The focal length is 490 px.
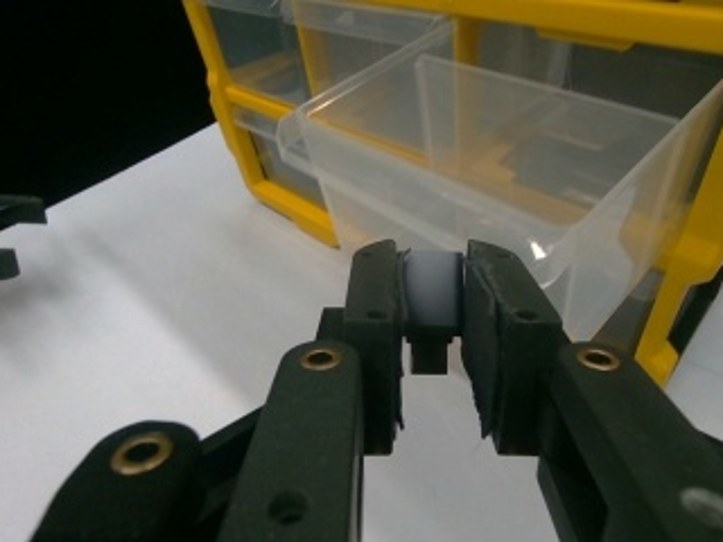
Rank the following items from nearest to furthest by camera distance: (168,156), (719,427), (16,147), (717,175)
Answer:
(717,175) < (719,427) < (168,156) < (16,147)

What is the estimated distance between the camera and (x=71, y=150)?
0.986 m

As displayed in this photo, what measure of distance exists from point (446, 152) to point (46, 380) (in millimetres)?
337

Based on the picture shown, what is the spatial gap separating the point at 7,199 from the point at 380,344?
45.7 centimetres

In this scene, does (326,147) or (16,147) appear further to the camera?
(16,147)

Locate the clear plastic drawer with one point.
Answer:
(502, 170)

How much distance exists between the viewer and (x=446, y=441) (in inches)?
11.25

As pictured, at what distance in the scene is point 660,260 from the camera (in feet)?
0.681

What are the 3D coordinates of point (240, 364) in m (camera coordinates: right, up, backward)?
(-0.086, -0.067, -0.355)

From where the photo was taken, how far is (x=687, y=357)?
294 millimetres

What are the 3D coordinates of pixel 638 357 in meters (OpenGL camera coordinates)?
(0.143, -0.045, -0.244)

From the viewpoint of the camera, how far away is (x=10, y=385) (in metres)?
0.377

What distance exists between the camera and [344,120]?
203 mm

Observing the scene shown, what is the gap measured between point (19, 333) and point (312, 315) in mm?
247

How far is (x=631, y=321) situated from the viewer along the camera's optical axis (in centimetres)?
24.4

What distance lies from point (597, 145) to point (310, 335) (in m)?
0.245

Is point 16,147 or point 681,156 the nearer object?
point 681,156

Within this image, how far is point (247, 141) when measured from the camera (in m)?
0.455
